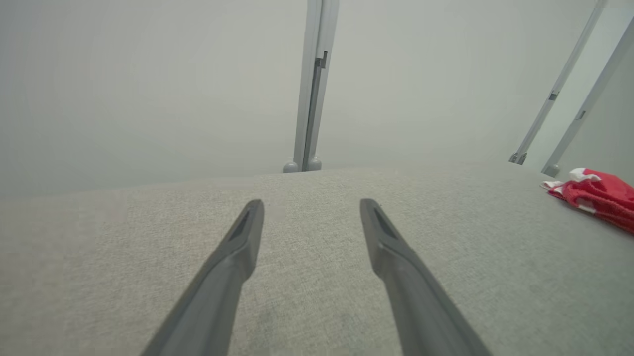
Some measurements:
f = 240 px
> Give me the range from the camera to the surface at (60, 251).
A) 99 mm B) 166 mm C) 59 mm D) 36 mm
B
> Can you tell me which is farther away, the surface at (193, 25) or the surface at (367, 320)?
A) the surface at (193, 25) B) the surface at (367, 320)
A
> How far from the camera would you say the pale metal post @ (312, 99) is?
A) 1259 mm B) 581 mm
B
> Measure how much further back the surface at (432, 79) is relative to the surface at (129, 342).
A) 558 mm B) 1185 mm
A
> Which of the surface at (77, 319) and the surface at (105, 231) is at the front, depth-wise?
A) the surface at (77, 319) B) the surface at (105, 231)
A
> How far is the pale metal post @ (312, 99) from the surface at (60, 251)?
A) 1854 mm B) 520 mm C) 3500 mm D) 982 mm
B
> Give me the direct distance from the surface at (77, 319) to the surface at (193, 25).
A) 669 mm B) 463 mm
B
